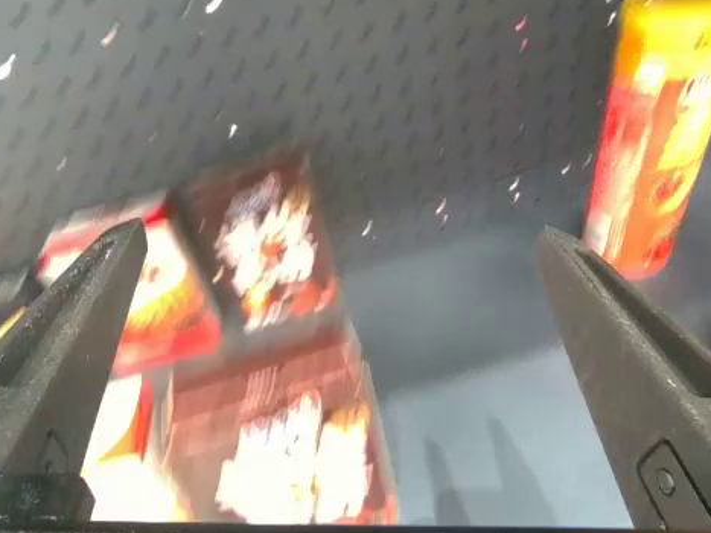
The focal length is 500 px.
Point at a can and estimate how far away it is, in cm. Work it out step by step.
Pixel: (658, 127)
Opposite edges: (608, 102), (709, 138)
Size in pixels = √((709 - 608)² + (138 - 102)²) = 107 px
Physical size ≈ 7.0 cm
Depth = focal length × physical size / size in pixels = 500 × 7.0 / 107 = 32.7 cm
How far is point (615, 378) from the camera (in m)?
0.08
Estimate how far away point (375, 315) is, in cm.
44.9
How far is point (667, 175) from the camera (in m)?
0.36
